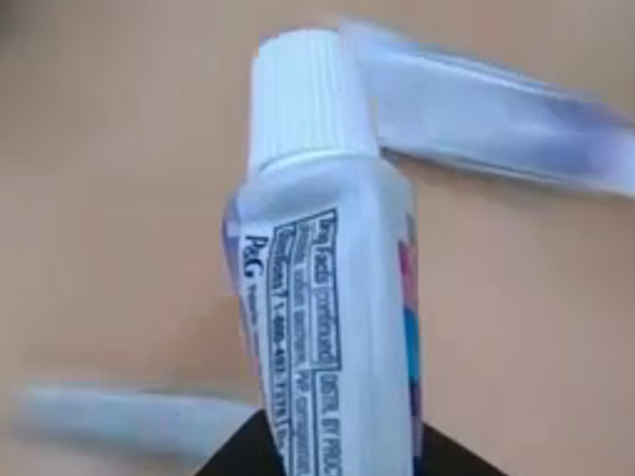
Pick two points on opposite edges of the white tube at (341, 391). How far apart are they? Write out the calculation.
Real size ≈ 1.6 cm
Edges: (266, 397), (417, 387)
Size in pixels = √((417 − 266)² + (397 − 387)²) = 151 px
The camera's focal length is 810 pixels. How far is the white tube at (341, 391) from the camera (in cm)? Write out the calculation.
Depth = focal length × real size ÷ size in pixels = 810 × 1.6 ÷ 151 = 8.6 cm
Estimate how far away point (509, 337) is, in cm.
21.5
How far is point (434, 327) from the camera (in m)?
0.214
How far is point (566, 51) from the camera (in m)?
0.228
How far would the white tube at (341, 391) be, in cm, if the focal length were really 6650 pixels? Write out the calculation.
Depth = focal length × real size ÷ size in pixels = 6650 × 1.6 ÷ 151 = 70.5 cm
